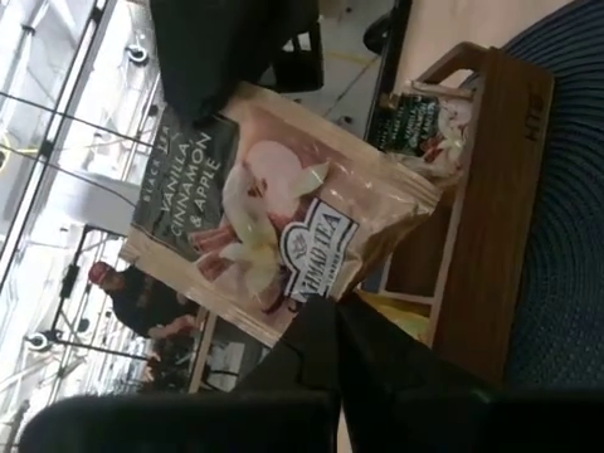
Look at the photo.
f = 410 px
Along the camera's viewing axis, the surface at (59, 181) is 115.7 inches out.
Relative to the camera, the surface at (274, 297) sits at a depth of 4.5 inches.
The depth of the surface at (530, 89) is 9.9 inches.
